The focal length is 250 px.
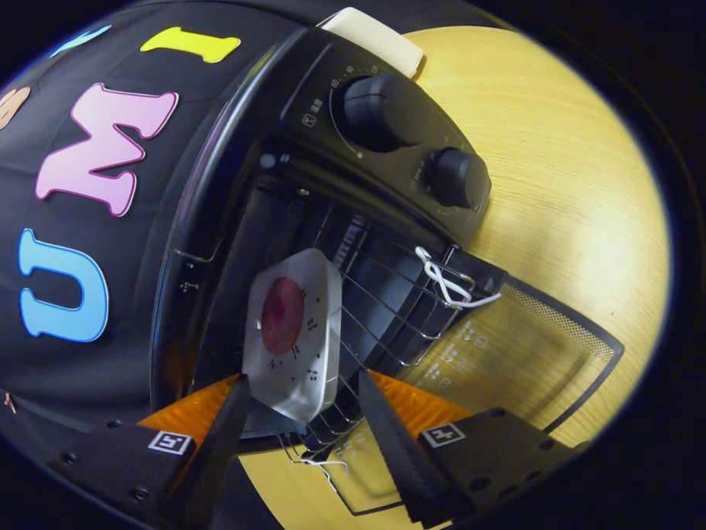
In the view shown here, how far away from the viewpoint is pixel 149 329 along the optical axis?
51.0 cm

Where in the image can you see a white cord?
[448,286]

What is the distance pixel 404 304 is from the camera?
0.607 feet

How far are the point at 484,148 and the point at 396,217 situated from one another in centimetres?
17.5

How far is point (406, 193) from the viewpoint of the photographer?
0.113 meters

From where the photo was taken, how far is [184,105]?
404 mm

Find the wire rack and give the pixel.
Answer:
[377, 313]

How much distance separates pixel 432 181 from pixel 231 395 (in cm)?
16.1

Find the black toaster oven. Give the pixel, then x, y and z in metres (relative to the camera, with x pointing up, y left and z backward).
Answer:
(235,217), at (0.018, 0.037, -0.074)

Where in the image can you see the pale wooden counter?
(576,177)

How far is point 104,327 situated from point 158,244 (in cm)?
32.8

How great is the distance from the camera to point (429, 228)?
0.140 meters

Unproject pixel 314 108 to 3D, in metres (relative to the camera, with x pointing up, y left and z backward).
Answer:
(0.062, 0.010, -0.071)

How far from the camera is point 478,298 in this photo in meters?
0.142

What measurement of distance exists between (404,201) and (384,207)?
0.011 m

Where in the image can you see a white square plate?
(297, 340)

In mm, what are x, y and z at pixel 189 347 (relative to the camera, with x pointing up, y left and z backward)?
(-38, 63, -80)

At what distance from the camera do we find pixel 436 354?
0.196 m

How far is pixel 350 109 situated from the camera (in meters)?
0.077

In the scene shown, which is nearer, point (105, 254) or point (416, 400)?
point (416, 400)

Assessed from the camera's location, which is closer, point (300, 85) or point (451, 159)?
point (300, 85)

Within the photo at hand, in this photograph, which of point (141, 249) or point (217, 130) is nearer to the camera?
point (217, 130)
